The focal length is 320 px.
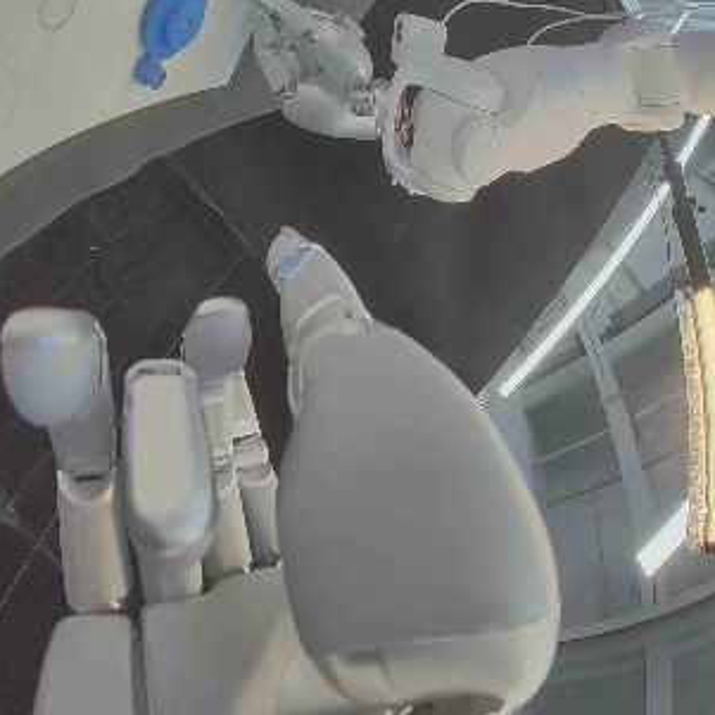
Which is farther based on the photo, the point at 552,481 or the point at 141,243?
the point at 552,481

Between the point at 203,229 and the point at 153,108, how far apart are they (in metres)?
0.656

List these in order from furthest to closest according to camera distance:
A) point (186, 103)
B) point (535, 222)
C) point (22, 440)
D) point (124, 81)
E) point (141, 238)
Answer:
point (535, 222) > point (141, 238) > point (22, 440) > point (186, 103) > point (124, 81)

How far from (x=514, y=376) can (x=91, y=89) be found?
248.4cm

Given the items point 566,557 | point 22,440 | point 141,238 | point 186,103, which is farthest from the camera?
point 566,557

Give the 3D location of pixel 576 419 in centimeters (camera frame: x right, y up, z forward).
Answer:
(198.2, -41.7, 253.4)

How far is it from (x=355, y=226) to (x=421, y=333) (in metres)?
0.405

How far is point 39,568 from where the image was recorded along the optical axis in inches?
14.26

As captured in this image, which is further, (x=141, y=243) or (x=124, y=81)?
(x=141, y=243)

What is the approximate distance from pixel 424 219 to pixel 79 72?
99.2 centimetres

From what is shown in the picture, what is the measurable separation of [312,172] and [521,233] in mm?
752

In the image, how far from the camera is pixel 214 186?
853mm

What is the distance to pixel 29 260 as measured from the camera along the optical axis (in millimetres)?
462

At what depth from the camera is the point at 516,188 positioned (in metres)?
0.991

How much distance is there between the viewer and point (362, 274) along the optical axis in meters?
1.071

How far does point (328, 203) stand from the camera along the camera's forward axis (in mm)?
945

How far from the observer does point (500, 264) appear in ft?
3.642

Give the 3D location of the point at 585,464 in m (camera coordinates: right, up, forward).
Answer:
(2.073, -0.730, 2.454)

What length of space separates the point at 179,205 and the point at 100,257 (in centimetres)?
25.8

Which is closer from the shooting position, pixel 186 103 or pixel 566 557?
pixel 186 103

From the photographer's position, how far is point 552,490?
254.1 centimetres

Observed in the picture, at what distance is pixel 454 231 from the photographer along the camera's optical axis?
104.1 cm

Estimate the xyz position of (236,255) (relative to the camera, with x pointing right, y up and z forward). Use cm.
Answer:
(-35.9, 25.1, 89.9)
